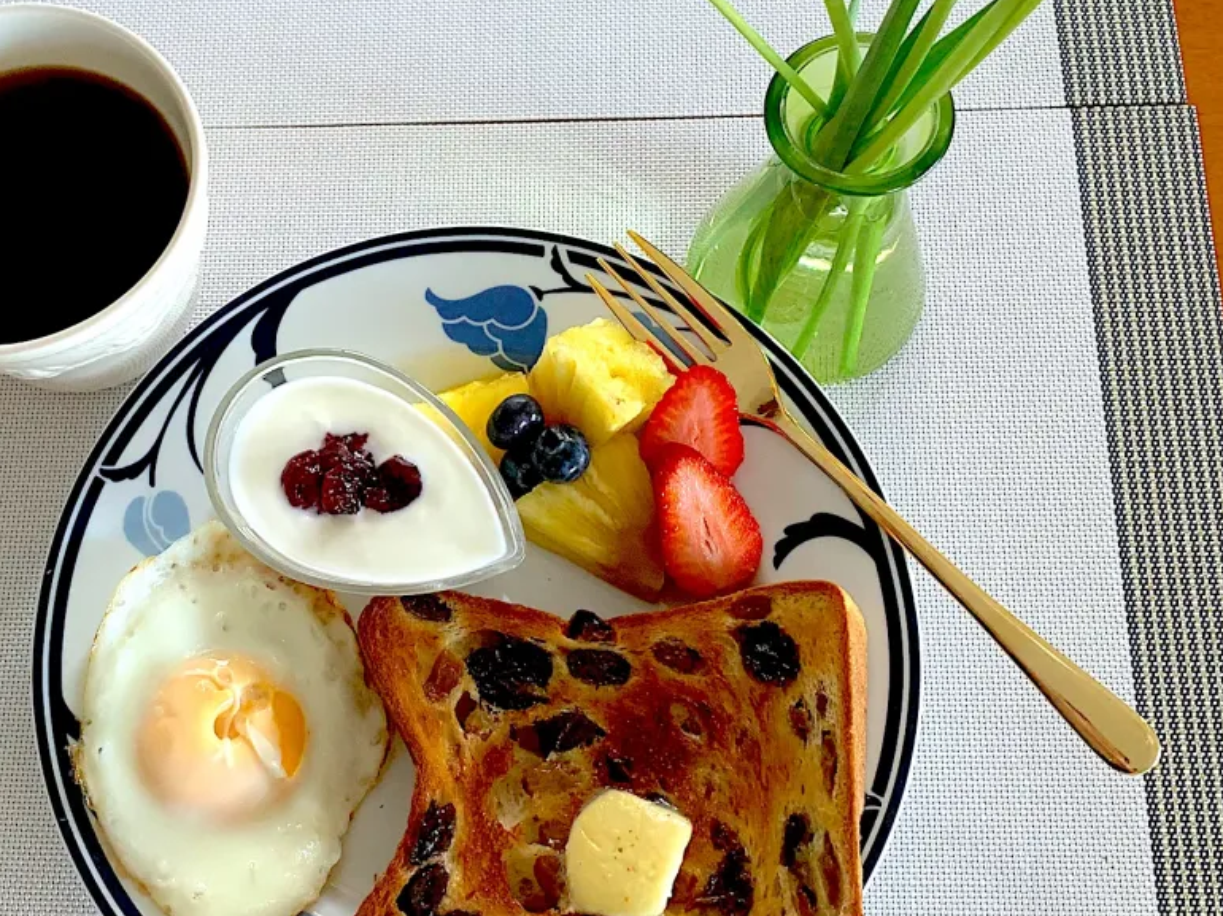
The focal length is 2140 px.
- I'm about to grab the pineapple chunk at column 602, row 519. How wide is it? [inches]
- 1.2 inches or so.
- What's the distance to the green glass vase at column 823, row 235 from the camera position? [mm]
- 532 millimeters from the camera.
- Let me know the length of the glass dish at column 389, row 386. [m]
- About 0.086 meters.
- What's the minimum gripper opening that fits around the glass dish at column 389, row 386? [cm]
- Approximately 5.9 centimeters.
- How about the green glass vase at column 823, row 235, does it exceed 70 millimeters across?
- no
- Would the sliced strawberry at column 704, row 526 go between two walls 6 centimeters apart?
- yes
